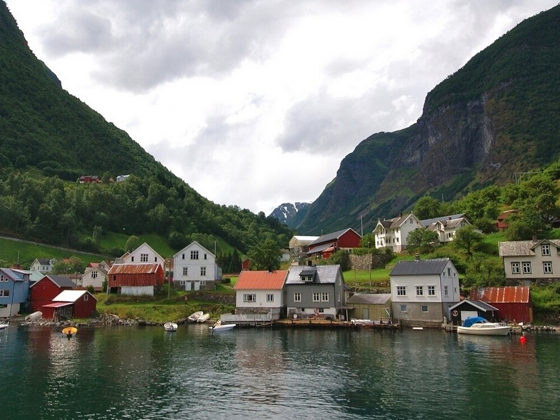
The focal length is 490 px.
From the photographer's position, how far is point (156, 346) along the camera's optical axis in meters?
47.9

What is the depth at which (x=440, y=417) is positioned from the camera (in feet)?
73.8

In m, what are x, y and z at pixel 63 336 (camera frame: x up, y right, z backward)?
(-15.54, -26.27, -57.72)

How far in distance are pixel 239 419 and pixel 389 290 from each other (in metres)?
52.4

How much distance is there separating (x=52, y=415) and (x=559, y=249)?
66.9 metres

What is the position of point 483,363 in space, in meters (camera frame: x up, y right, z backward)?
(-11.93, 15.71, -37.08)

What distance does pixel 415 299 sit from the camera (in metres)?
64.5

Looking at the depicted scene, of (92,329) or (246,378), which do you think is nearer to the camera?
(246,378)

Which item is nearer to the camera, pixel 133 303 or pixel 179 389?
pixel 179 389

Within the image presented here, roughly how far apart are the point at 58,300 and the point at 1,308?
420 inches

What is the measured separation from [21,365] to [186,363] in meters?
13.0

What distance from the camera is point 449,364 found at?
36.9 m

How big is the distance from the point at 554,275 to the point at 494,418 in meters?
53.3

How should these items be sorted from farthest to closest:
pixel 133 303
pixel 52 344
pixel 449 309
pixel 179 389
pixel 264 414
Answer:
pixel 133 303, pixel 449 309, pixel 52 344, pixel 179 389, pixel 264 414

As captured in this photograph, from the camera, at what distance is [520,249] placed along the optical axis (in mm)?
69744

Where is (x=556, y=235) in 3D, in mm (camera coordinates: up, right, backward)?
(-4333, 43791, -77804)

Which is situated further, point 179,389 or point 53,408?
point 179,389

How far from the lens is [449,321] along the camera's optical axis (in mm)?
61764

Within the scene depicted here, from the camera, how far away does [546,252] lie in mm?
68319

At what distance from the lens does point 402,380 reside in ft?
101

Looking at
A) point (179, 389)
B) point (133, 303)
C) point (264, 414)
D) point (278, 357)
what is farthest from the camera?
point (133, 303)

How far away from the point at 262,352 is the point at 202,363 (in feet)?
24.3

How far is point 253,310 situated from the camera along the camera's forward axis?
234 ft
